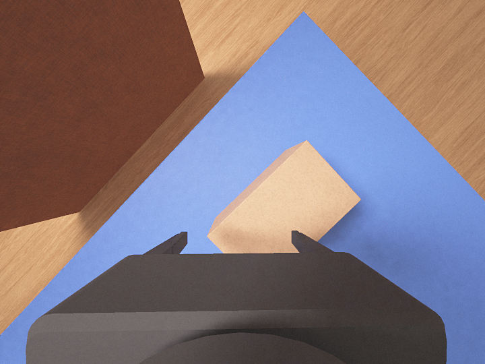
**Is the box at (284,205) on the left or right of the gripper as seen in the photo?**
Going by the photo, right.

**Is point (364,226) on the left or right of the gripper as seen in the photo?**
Going by the photo, right.

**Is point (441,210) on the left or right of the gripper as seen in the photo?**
Going by the photo, right.

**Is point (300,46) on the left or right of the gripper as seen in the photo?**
Going by the photo, right.

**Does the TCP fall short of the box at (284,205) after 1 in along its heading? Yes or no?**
yes

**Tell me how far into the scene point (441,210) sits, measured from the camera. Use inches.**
Somewhere near 10.9 in.

